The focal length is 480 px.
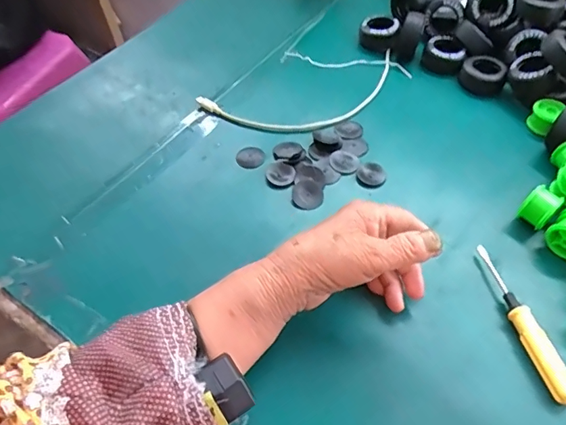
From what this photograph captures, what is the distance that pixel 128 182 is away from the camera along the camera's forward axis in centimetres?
43.2

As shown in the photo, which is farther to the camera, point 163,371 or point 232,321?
point 232,321

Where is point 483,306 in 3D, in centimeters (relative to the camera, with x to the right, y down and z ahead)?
(15.5, 7.2, 37.2)

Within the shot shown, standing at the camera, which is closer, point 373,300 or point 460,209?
point 373,300

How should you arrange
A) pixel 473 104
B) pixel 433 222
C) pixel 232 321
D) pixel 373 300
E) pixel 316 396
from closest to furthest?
pixel 232 321, pixel 316 396, pixel 373 300, pixel 433 222, pixel 473 104

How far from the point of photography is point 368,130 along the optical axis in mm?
485

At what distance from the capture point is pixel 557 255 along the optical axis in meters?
0.402

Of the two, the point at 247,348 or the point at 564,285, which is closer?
the point at 247,348

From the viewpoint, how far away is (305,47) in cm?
59.2

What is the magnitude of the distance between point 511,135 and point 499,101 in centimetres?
5.4

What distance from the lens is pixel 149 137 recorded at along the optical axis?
0.475 meters

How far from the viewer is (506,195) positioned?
44.2 centimetres

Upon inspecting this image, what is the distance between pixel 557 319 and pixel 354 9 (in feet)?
1.560

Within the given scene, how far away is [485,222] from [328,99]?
0.237 m

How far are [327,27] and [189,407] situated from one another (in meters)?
0.523

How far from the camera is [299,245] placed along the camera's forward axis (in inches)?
12.37

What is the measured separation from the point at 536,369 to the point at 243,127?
319mm

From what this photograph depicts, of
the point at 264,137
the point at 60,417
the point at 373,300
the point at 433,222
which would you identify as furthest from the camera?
the point at 264,137

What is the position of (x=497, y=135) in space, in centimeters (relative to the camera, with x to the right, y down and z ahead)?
(22.1, -8.0, 49.6)

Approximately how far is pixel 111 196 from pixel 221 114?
142 mm

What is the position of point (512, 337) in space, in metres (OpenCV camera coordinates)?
(0.169, 0.092, 0.356)

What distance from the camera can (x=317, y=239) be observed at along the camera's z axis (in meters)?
0.315

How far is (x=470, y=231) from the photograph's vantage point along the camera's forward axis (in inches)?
16.36
